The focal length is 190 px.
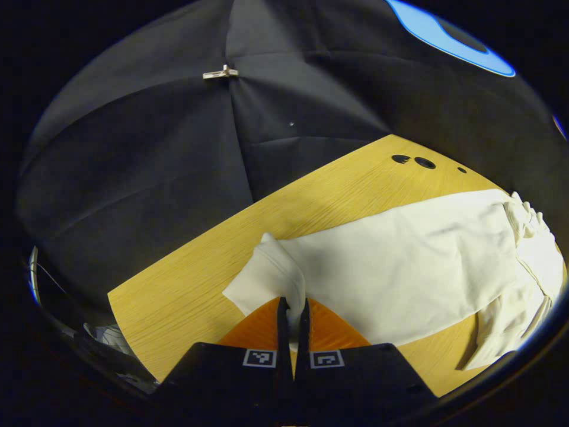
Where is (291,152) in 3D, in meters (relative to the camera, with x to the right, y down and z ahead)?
(0.021, -0.215, 0.563)

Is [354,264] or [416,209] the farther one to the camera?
[416,209]

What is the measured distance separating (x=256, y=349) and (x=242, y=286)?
0.09 metres

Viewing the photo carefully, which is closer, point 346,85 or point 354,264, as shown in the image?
point 354,264

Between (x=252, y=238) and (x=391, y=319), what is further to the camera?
(x=252, y=238)

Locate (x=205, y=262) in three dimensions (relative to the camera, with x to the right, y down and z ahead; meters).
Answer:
(-0.090, 0.061, 0.193)

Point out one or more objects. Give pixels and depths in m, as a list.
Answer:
- sleeve cuff [267, 276]: 0.154 m

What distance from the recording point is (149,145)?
38.5 centimetres

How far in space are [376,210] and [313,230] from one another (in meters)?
0.10

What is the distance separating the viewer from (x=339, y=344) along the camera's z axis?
7.2cm

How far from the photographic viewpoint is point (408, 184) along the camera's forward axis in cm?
28.7

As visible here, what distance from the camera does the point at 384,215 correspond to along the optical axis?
0.714 ft

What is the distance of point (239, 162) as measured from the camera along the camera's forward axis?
551 millimetres

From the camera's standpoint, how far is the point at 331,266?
0.18 metres

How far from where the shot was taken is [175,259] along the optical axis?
0.20m

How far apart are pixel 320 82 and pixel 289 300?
575 millimetres

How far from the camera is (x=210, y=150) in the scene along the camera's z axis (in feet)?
1.61

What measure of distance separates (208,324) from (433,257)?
25.5 centimetres
